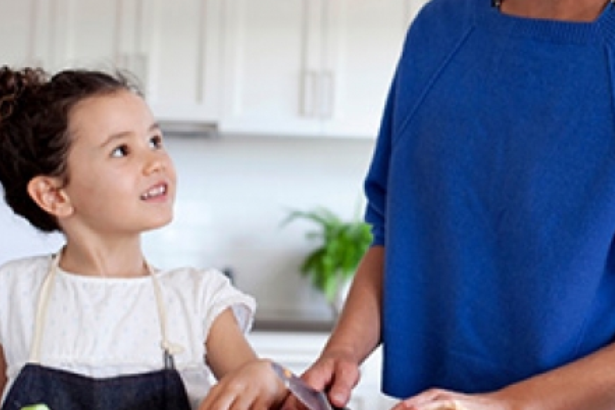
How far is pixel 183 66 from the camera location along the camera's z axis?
458 centimetres

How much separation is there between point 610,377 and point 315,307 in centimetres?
365

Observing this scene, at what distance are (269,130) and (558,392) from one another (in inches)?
138

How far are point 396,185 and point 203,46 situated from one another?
3287 mm

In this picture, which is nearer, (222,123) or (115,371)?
(115,371)

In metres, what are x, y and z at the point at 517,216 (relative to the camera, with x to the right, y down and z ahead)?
(0.23, 0.01, 1.26)

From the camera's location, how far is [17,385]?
1399mm

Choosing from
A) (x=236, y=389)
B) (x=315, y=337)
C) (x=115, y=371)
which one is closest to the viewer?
(x=236, y=389)

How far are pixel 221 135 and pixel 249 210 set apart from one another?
345mm

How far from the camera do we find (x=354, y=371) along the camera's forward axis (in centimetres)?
135

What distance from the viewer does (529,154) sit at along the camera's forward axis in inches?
49.5

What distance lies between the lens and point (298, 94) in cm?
460

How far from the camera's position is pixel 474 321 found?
131 cm

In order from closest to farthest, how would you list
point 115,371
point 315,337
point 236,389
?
1. point 236,389
2. point 115,371
3. point 315,337

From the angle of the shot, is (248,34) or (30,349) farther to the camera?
(248,34)

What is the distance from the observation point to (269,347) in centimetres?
416

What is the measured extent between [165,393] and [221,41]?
128 inches

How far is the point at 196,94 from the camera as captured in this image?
15.0 feet

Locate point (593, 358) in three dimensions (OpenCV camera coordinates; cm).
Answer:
(29, 16, 116)

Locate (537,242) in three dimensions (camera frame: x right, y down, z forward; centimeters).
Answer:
(25, 4, 124)

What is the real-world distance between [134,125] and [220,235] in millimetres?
3268

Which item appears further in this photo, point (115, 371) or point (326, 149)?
point (326, 149)

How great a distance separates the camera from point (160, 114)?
4575mm
